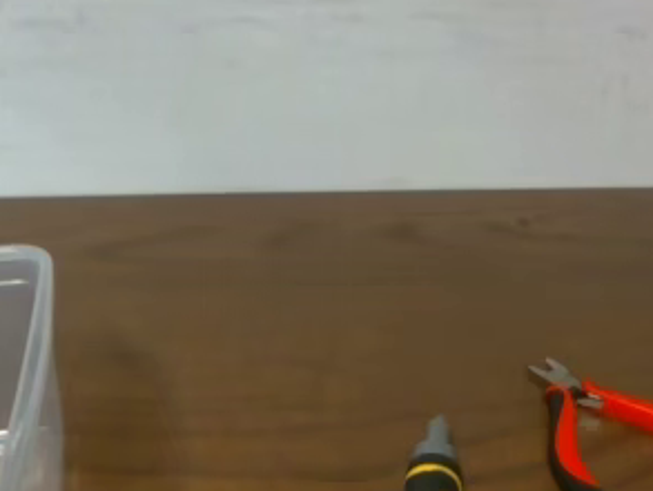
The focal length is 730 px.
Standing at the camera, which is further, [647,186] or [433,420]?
[647,186]

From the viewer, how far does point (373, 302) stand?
46.8 cm

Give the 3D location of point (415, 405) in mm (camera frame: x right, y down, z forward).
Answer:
(46, 84, 377)

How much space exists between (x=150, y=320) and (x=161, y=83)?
210mm

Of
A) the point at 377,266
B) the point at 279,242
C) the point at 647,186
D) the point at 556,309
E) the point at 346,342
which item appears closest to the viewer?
the point at 346,342

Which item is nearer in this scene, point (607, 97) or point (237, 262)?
point (237, 262)

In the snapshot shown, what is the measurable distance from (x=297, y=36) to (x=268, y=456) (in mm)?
336

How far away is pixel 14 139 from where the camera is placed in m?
0.577

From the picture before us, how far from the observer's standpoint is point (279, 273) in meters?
0.499

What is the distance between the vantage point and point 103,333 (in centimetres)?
43.0

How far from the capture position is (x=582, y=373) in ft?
1.321

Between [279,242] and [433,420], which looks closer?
[433,420]

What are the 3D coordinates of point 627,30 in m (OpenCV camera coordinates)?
(0.228, -0.163, 0.571)

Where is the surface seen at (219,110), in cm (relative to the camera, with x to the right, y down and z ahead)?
(-8.5, -10.6, 57.8)

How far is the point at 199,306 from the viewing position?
0.459 metres

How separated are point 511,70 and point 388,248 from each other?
0.580 ft

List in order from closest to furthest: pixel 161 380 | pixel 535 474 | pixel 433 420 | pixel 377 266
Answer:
pixel 535 474 → pixel 433 420 → pixel 161 380 → pixel 377 266

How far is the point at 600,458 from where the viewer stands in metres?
0.343

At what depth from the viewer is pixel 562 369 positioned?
395 millimetres

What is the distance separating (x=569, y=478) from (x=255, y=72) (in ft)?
1.241

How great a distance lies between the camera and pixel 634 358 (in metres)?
0.416

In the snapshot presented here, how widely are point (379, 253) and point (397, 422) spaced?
18.1 cm

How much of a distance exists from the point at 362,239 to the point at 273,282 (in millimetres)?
91
